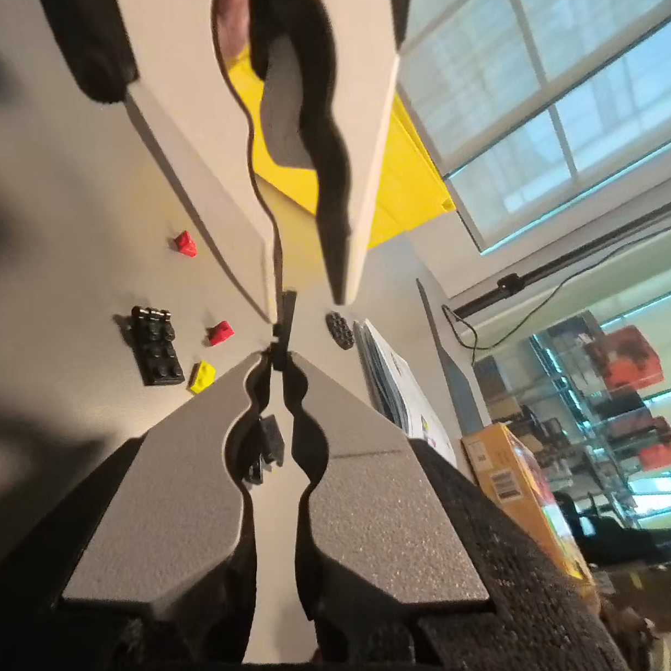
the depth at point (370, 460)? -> 0.089m
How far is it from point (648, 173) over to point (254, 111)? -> 3.790m
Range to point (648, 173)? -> 3.385m
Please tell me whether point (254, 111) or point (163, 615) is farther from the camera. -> Point (254, 111)
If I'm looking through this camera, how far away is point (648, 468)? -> 4.775m
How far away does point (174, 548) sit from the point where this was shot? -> 0.065m
